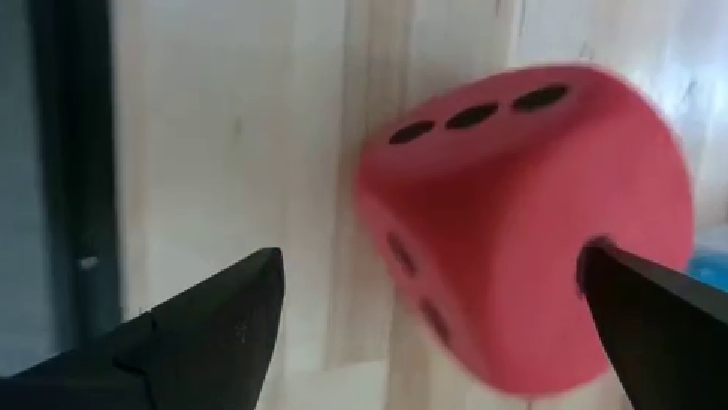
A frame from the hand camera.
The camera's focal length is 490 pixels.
The estimated depth of the die at pixel (523,223) from the camera is 4.6in.
The range from the camera to pixel (256,17) is 6.3in.
Pixel (136,0) lies at roughly 5.8in from the camera.
